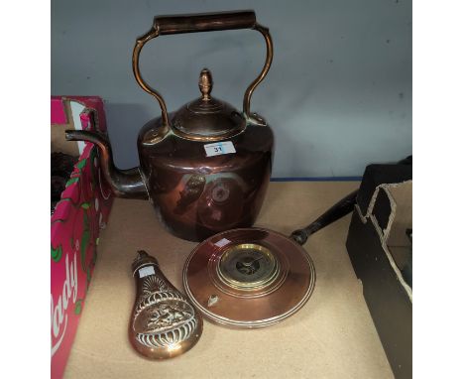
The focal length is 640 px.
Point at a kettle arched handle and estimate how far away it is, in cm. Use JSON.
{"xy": [202, 27], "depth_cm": 82.1}
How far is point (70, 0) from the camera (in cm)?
95.3
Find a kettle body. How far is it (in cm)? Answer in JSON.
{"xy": [206, 180], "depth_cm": 85.0}
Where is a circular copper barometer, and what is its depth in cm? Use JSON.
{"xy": [255, 273], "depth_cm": 84.9}
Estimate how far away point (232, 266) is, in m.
0.86
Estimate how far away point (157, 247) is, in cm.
95.1
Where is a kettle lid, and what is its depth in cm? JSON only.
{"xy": [207, 115], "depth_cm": 87.1}
